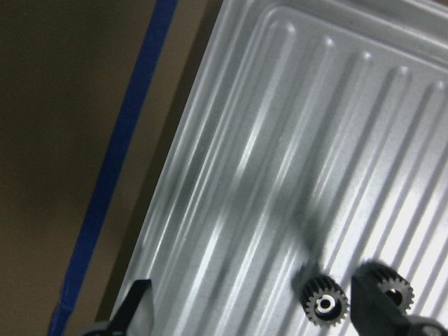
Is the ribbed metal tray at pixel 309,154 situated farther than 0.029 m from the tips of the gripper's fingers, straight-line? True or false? true
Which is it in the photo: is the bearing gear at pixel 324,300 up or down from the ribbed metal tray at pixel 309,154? down
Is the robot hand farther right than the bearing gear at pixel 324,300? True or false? false
